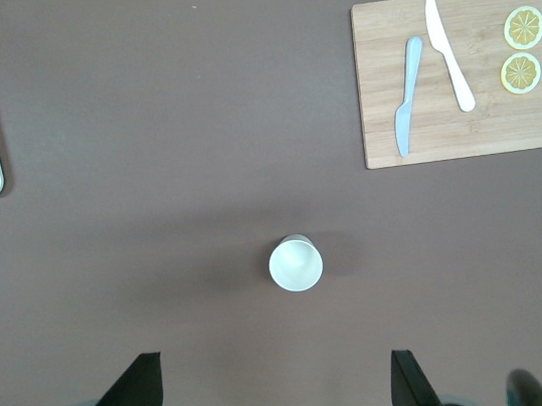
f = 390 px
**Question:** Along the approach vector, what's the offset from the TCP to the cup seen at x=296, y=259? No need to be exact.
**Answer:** 40cm along the approach axis.

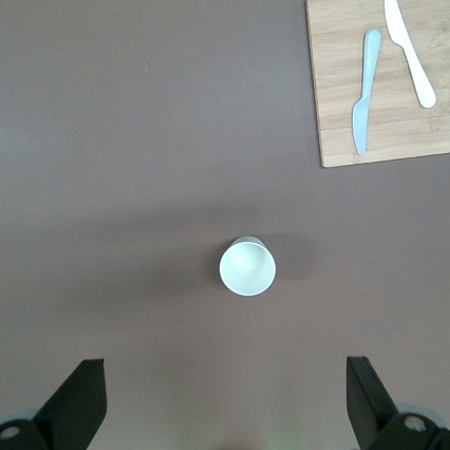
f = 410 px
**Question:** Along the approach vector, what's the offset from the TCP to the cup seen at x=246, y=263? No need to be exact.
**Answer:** 40cm along the approach axis.

